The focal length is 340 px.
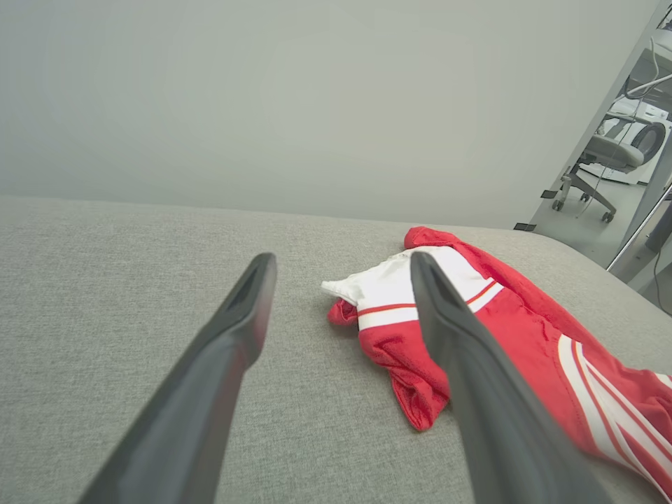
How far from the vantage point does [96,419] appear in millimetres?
179

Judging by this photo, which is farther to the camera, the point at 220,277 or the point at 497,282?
the point at 497,282

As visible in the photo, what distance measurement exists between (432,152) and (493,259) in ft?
1.27

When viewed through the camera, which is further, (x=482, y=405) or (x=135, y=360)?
(x=135, y=360)

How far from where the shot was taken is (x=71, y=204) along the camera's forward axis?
346 millimetres

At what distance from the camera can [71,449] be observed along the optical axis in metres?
0.17

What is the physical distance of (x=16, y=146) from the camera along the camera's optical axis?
51.0 cm

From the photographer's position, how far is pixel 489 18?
0.56 m

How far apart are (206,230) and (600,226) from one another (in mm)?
2530

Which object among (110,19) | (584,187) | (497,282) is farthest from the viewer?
(584,187)

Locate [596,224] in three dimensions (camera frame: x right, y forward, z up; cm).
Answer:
(166.2, 217.4, 17.7)

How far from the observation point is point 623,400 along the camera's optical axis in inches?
9.63

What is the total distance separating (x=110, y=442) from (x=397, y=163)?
0.62 meters

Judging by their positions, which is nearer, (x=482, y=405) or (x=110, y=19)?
(x=482, y=405)

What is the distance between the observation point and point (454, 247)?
353 millimetres

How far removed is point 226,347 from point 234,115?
56.4 cm

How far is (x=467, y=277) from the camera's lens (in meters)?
0.32

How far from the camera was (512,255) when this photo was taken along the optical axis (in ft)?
1.64

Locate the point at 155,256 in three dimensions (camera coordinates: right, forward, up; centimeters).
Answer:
(-15.9, 29.5, -0.4)

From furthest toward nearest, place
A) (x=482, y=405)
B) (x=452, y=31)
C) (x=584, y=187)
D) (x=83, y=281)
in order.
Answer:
(x=584, y=187)
(x=452, y=31)
(x=83, y=281)
(x=482, y=405)

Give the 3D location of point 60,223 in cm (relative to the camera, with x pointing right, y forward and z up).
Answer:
(-25.6, 30.6, 2.6)

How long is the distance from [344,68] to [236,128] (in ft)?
0.68

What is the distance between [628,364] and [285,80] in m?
0.58
